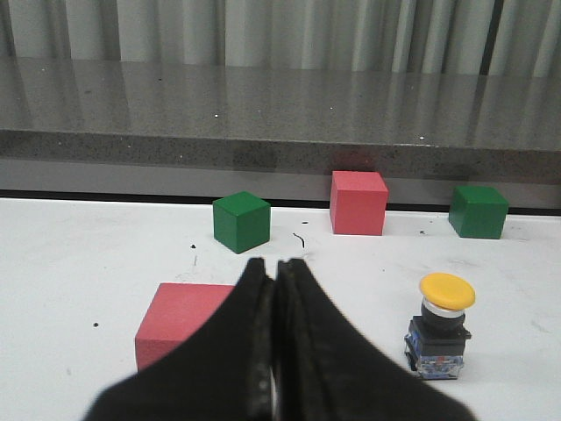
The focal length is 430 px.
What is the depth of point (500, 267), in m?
0.474
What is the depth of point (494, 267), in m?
0.474
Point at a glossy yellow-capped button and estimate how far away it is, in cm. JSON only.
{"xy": [450, 293], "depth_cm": 30.6}
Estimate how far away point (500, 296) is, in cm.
42.5
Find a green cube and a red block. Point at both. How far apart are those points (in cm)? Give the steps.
Green cube: pixel (240, 214), depth ≈ 46.5 cm
Red block: pixel (359, 193), depth ≈ 50.4 cm
Difference in the image plane ≈ 13.8 cm
Depth difference = 50.4 − 46.5 = 3.9 cm
Distance = √(difference in the image plane² + depth difference²) = √(13.8² + 3.9²) = 14.3 cm
